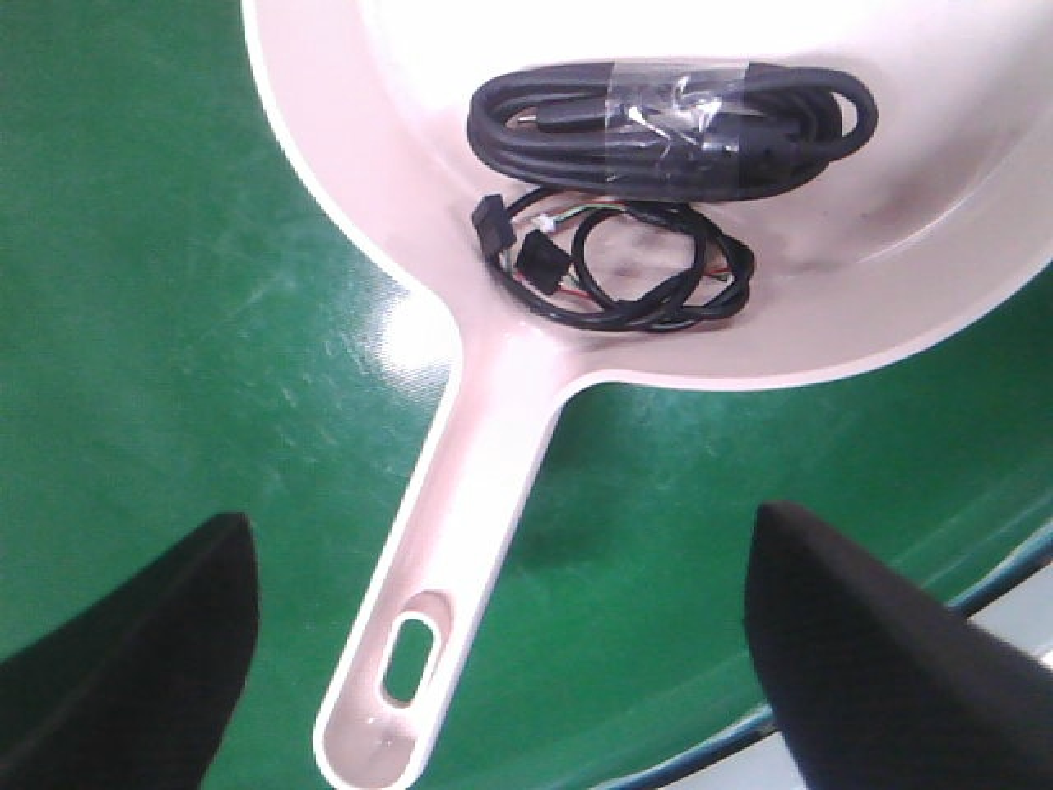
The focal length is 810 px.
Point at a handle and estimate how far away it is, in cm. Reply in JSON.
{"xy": [477, 468], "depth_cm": 20.6}
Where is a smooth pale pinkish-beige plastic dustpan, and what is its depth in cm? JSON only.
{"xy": [923, 229], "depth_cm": 21.4}
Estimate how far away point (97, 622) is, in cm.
8.3
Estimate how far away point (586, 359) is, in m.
0.20
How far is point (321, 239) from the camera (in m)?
0.28
